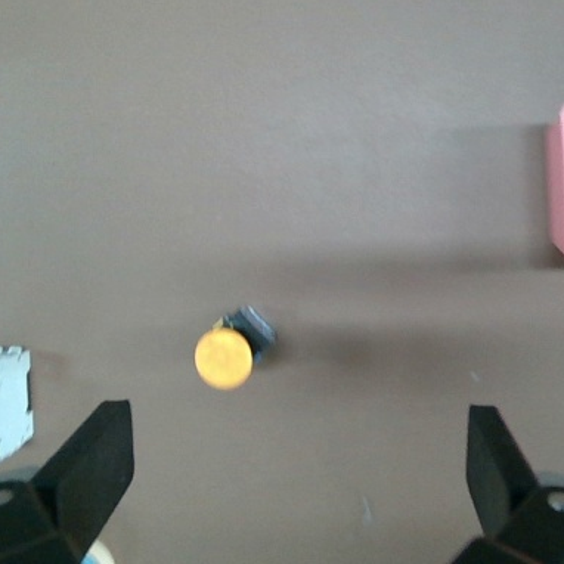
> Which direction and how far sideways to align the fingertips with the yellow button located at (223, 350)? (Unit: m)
Looks like 0.067 metres to the left.
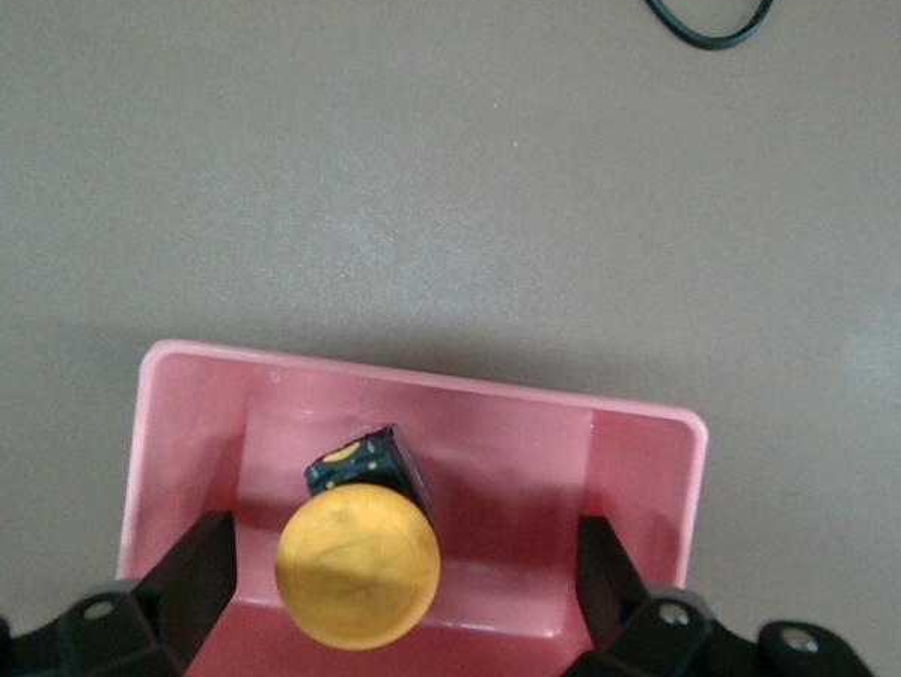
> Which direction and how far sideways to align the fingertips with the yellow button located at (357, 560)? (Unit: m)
Looks like 0.011 metres to the left.
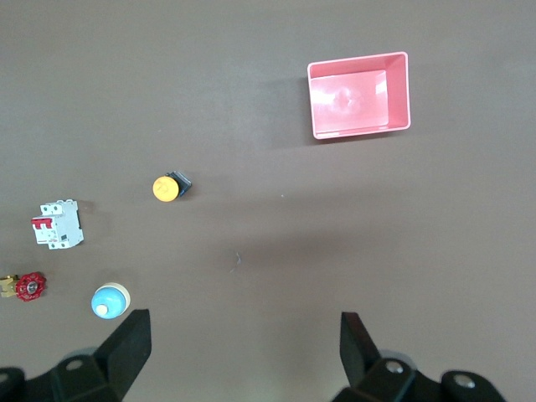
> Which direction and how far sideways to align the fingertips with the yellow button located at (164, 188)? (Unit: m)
Looks like 0.145 metres to the left.
